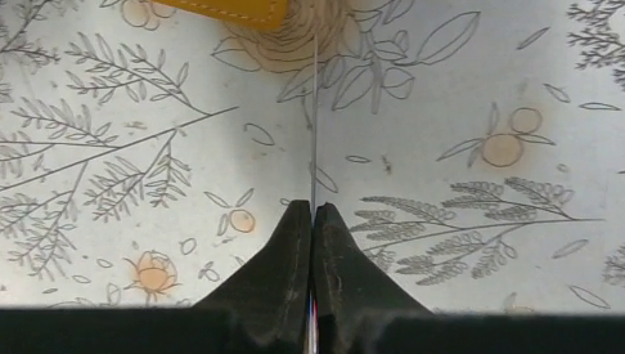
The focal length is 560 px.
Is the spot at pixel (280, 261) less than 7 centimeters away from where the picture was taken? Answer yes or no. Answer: no
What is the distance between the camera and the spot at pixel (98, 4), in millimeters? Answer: About 174 millimeters from the camera.
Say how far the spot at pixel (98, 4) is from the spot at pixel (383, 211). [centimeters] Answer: That's roughly 11.2 centimeters.
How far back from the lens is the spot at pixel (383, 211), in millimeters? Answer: Looks like 180 millimeters.
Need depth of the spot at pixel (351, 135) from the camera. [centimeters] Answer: Approximately 17.2 centimeters.
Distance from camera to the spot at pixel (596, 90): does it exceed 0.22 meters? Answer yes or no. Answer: no
